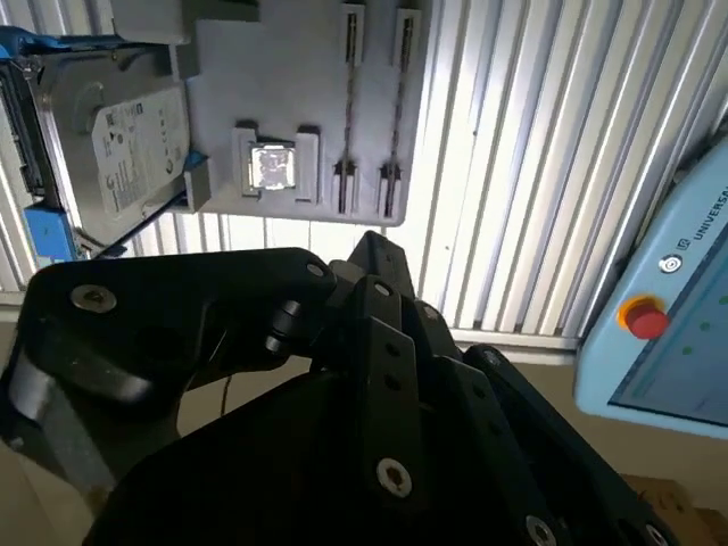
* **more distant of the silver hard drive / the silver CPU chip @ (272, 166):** silver CPU chip
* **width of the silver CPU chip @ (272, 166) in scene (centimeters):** 3.3
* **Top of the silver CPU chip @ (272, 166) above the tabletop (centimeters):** 2.0
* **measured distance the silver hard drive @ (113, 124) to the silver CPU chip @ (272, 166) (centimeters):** 12.1
